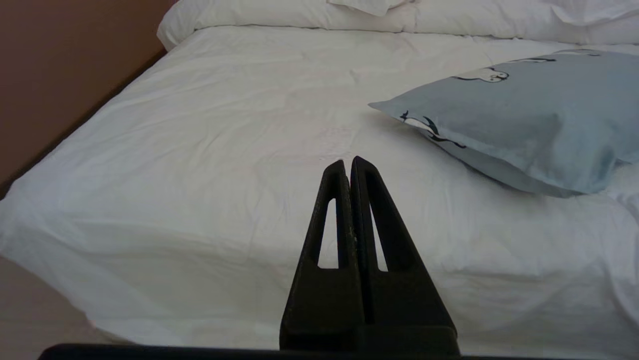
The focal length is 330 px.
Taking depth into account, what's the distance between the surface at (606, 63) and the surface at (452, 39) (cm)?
About 65.3 cm apart.
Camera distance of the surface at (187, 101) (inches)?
Estimated at 26.5 in.
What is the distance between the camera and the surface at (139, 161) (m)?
0.528 m from the camera.
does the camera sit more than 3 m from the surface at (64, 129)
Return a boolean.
False
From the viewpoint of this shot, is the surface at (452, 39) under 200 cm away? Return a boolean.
True
